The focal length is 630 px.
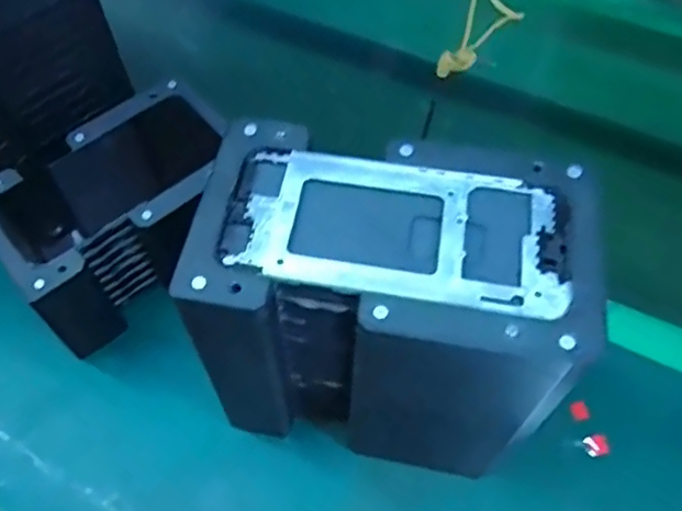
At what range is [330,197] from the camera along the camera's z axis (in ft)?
1.03

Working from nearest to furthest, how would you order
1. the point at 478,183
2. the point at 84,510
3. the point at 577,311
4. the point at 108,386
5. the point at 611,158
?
the point at 577,311 → the point at 478,183 → the point at 84,510 → the point at 108,386 → the point at 611,158

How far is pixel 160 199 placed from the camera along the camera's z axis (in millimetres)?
433

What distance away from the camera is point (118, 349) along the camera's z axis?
484 mm

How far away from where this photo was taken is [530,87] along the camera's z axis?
0.81 metres

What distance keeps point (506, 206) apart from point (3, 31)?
14.55 inches

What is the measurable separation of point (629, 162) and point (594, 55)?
0.15m

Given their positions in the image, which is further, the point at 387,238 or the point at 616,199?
the point at 616,199

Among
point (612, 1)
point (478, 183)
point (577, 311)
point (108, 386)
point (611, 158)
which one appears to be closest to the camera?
point (577, 311)

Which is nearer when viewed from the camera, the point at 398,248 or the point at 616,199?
the point at 398,248

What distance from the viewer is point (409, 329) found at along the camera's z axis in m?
0.27

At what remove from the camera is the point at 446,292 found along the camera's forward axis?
0.931ft

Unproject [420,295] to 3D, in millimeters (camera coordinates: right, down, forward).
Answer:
(35, 18, 283)

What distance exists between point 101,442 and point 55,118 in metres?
0.26

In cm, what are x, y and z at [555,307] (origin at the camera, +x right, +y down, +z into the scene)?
(9.3, 2.3, 28.0)

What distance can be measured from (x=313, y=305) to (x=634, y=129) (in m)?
0.66

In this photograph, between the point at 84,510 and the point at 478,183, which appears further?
the point at 84,510

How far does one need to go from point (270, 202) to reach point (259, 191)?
10 mm

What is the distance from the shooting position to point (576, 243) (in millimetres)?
293

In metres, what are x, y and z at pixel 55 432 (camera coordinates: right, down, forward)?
(-0.208, 0.129, 0.453)

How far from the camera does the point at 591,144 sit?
2.732ft

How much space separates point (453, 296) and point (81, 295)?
0.26m

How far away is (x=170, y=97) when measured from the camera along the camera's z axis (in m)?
0.48
